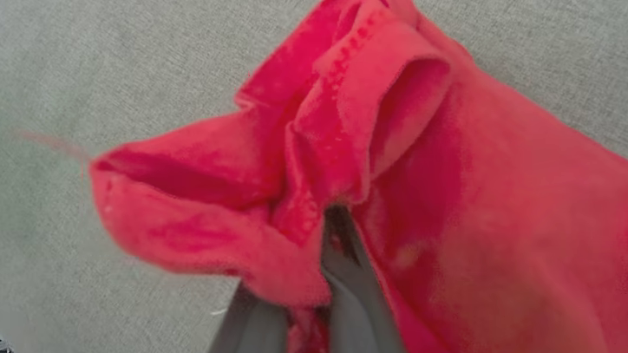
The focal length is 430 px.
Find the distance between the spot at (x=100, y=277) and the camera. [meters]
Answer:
about 0.240 meters
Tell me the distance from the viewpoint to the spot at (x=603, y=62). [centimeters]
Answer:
about 17.2 centimeters
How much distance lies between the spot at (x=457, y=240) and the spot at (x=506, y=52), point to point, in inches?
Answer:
about 3.6 inches
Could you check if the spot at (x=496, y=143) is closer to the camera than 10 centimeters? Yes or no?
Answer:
no
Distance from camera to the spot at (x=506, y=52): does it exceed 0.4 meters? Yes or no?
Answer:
no
